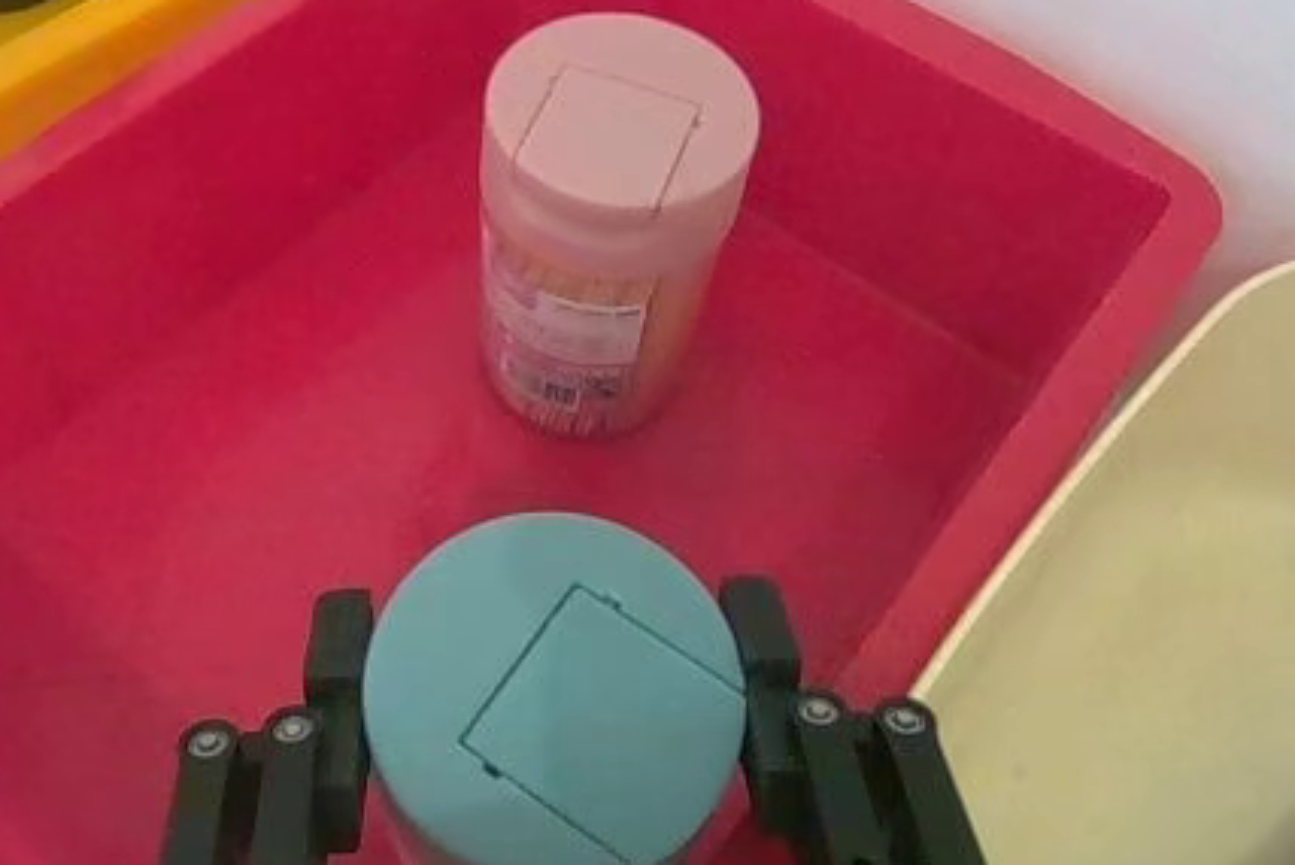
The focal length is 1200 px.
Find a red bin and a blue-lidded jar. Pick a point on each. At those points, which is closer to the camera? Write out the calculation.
Red bin: pixel (978, 232), depth ≈ 25.8 cm
Blue-lidded jar: pixel (556, 717), depth ≈ 13.6 cm
Depths: 13.6 < 25.8
Closer: blue-lidded jar
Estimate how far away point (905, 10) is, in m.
0.25
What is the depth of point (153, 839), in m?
0.22
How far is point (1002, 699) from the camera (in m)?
0.24
